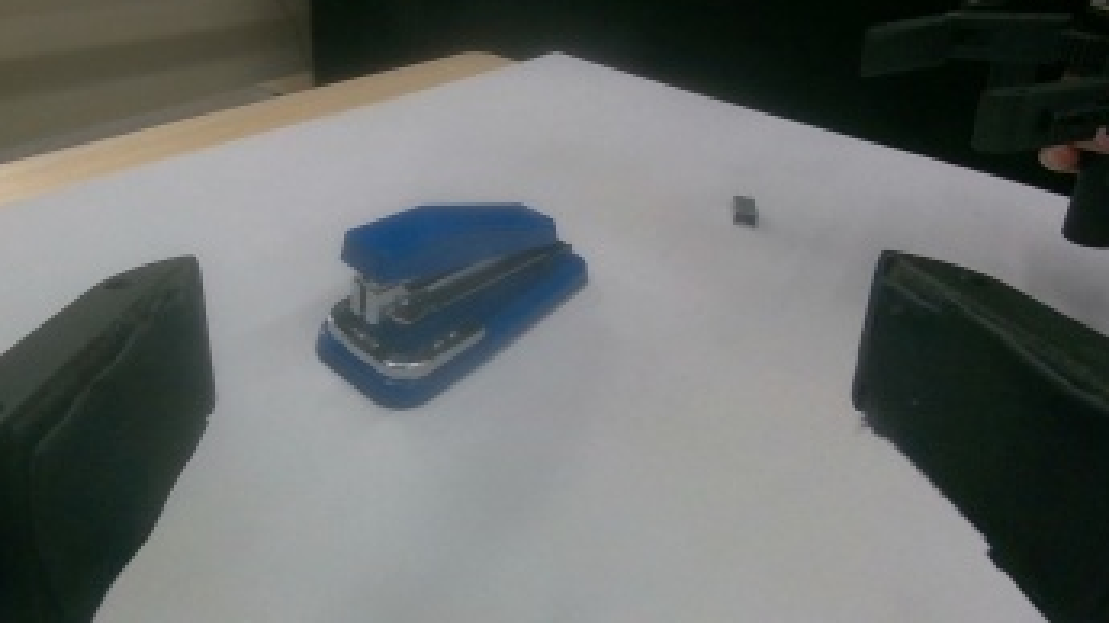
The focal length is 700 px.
| true length of the blue stapler near (464, 268) | 4.5 inches |
